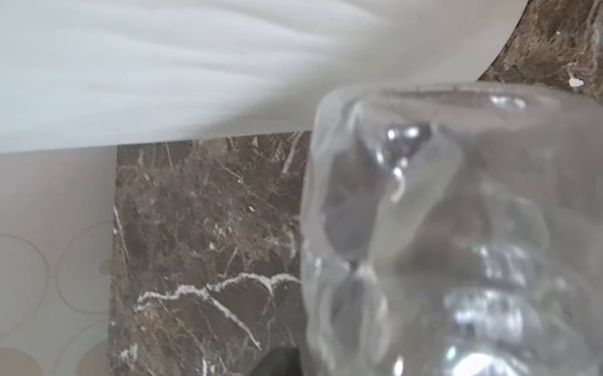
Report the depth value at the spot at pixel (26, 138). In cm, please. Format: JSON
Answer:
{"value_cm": 16.8}
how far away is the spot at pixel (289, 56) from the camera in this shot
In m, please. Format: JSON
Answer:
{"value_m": 0.168}
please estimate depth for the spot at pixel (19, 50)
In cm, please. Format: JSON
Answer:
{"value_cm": 13.0}
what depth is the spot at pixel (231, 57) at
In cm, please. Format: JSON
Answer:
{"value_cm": 15.7}
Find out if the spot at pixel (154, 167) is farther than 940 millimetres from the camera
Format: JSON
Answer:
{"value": false}
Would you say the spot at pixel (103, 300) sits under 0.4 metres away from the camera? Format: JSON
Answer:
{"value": false}
